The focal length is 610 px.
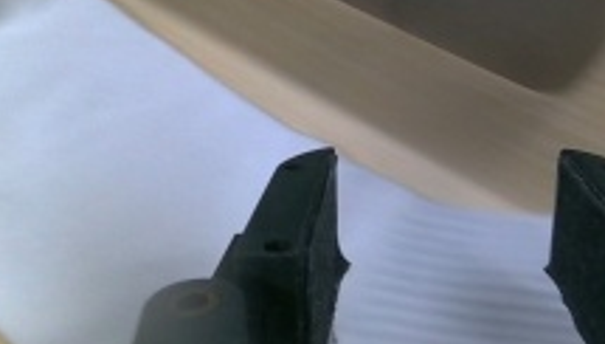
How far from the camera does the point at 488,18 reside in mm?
146

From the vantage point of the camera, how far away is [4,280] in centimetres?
16.5

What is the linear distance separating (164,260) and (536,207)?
0.090 metres

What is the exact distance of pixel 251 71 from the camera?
18.3 centimetres

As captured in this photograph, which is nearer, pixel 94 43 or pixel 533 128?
pixel 533 128

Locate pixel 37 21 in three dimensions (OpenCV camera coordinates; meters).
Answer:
(-0.083, -0.048, 0.208)

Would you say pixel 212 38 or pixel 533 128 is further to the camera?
pixel 212 38

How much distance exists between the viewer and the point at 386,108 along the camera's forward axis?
0.167 metres

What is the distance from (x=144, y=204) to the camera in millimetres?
166

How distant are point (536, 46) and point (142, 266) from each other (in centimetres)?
11.0

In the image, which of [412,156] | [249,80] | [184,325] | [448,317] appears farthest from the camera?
[249,80]

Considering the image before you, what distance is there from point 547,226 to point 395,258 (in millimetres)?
37

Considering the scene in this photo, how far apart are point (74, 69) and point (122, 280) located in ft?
0.238

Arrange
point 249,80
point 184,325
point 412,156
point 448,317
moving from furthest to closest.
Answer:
1. point 249,80
2. point 412,156
3. point 448,317
4. point 184,325

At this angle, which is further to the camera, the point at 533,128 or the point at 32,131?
the point at 32,131

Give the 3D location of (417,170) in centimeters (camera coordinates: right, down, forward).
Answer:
(3.0, 0.0, 15.5)

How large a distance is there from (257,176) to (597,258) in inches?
3.95

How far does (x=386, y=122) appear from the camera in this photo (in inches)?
6.48

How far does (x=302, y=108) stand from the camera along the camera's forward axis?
0.567 feet

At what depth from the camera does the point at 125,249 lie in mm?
161

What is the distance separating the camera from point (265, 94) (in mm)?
178

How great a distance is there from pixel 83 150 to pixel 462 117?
0.105 meters

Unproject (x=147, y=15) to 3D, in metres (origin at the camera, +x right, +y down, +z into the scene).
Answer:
(-0.049, -0.050, 0.205)
